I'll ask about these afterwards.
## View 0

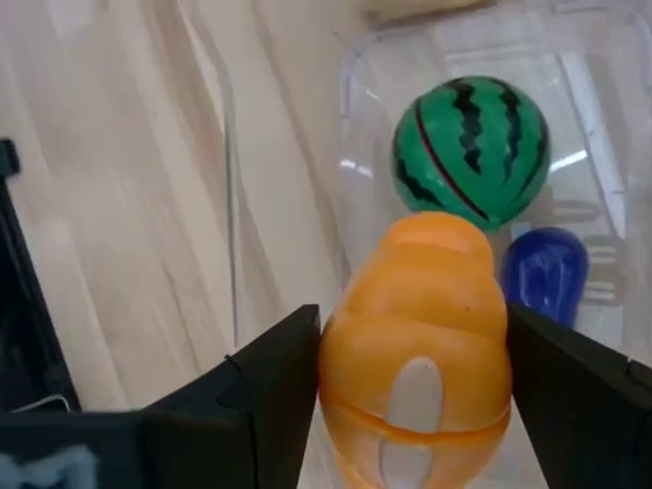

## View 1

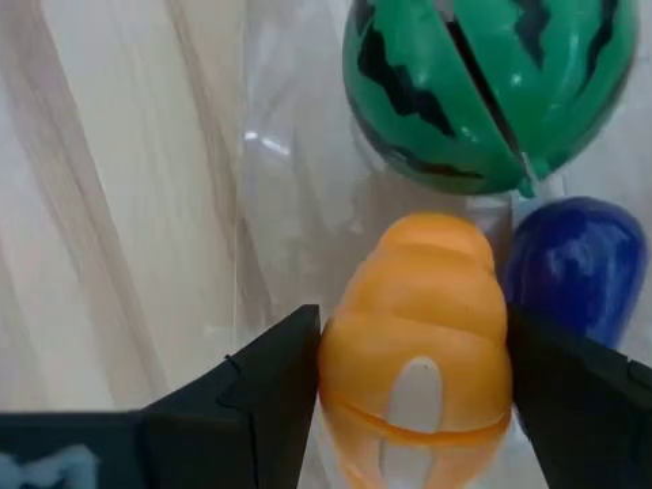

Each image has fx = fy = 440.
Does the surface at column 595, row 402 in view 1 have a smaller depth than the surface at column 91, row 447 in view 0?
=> No.
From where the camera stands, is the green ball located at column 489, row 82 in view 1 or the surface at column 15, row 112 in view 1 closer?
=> green ball located at column 489, row 82 in view 1
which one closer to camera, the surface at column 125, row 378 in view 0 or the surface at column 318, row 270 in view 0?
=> surface at column 318, row 270 in view 0
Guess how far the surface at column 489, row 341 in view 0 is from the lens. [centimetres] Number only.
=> 8.5
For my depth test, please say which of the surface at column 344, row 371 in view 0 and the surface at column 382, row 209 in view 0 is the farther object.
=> surface at column 382, row 209 in view 0
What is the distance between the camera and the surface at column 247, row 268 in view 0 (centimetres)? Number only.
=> 25.9
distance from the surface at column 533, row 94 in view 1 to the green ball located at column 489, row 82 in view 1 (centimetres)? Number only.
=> 0.8
